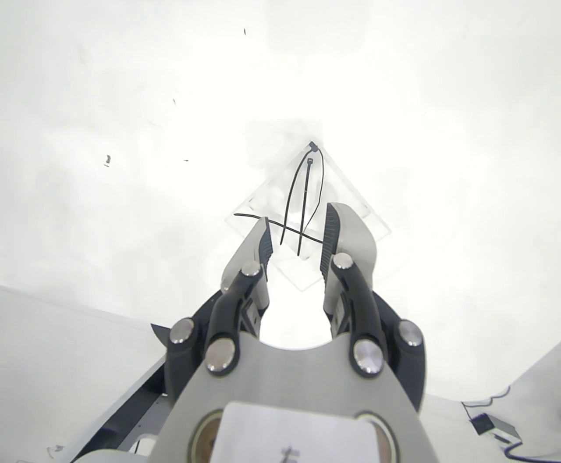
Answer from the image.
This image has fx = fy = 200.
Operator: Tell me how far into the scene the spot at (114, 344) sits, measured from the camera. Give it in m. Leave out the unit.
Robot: 1.323
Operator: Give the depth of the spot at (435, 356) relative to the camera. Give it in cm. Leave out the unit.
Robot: 24.5
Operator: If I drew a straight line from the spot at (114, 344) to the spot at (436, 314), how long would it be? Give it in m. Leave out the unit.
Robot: 1.932
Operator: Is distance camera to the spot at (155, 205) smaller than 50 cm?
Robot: yes
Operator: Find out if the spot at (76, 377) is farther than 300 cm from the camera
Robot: no
